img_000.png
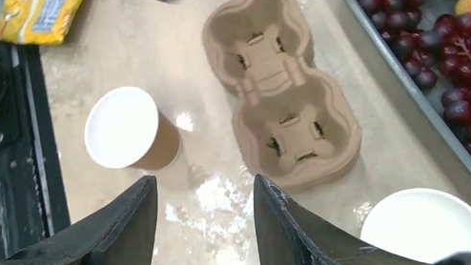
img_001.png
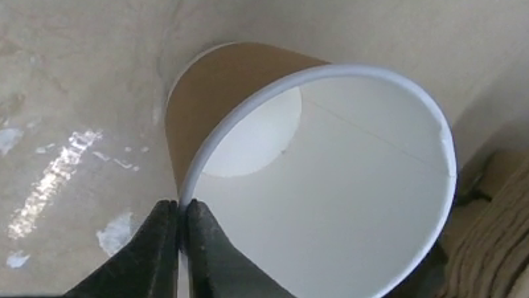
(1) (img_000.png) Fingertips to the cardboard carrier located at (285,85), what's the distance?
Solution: My estimate: 23.2 cm.
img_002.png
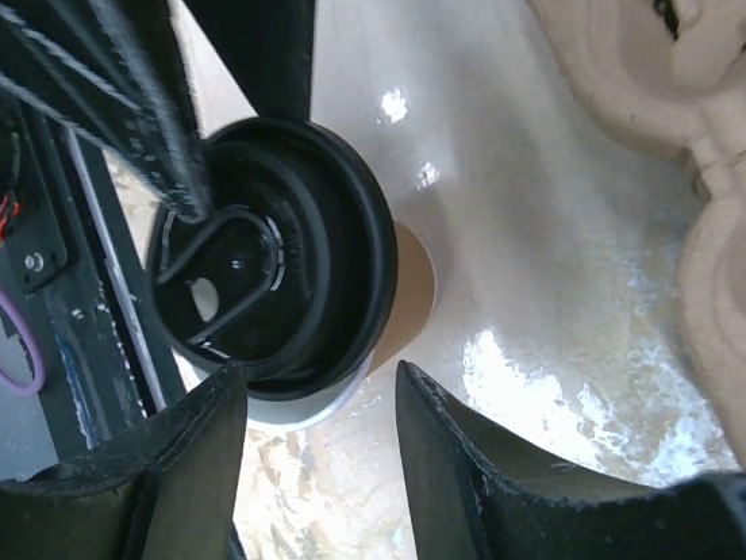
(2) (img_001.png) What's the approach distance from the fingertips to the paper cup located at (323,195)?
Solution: 3.2 cm more.
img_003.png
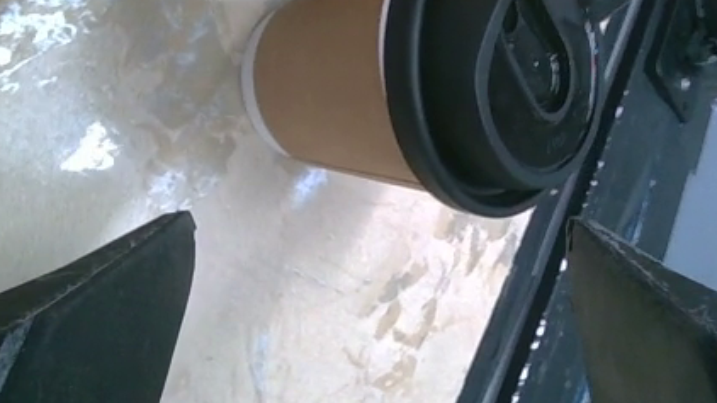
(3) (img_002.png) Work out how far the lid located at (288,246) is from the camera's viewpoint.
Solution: 14.3 cm.
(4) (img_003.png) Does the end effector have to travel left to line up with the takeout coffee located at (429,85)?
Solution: No
